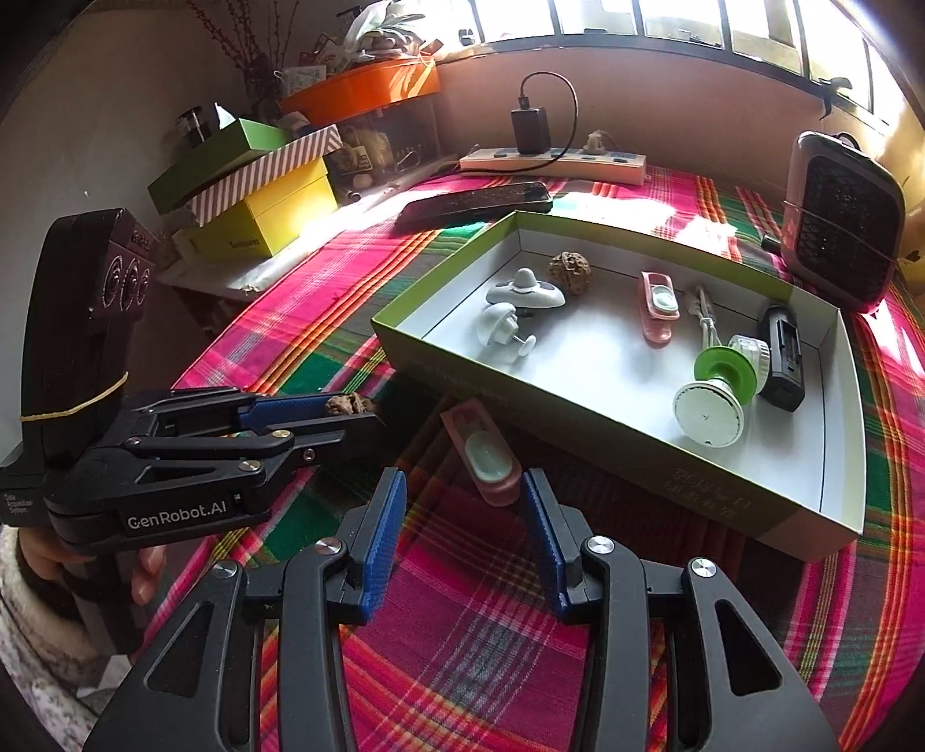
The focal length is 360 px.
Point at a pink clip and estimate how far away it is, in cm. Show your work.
Position in the image: (489, 460)
Edge pixels: (465, 465), (505, 442)
Span in pixels = √((505 - 465)² + (465 - 442)²) = 46 px
Actual span ≈ 1.7 cm
Distance from the camera = focal length · actual span / span in pixels = 360 · 1.7 / 46 = 13.3 cm
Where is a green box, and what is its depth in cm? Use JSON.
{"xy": [621, 405], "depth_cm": 15.4}
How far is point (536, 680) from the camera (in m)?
0.09
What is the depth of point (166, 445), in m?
0.09
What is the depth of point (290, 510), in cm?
15.7
